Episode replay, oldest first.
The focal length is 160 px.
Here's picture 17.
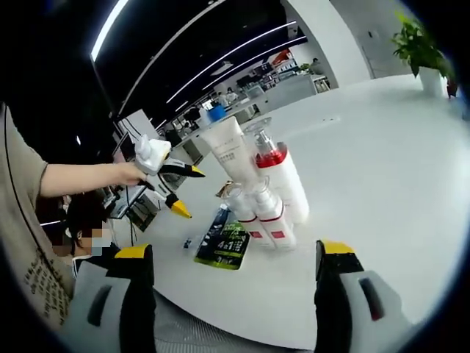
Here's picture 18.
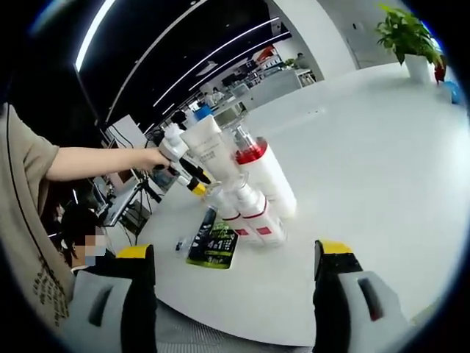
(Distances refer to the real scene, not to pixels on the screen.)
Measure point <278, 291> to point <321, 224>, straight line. About 10.6 centimetres
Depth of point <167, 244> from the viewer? About 35.4 centimetres
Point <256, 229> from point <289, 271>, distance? About 7.2 centimetres
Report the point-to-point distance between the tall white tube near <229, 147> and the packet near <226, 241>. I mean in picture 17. About 17.5 centimetres
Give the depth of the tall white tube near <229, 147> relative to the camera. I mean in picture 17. About 20.1 centimetres
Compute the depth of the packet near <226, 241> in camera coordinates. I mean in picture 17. About 27.1 centimetres
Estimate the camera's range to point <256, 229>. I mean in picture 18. About 17.4 centimetres
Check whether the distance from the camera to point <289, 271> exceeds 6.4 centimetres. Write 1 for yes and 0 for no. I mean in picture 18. 1
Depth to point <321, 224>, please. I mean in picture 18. About 18.1 centimetres
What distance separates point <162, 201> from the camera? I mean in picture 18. About 63.9 centimetres
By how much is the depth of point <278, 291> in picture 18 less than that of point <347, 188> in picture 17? 7.1 centimetres
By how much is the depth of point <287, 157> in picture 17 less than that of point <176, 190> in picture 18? 44.7 centimetres
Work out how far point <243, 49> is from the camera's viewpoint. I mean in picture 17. About 325.7 centimetres
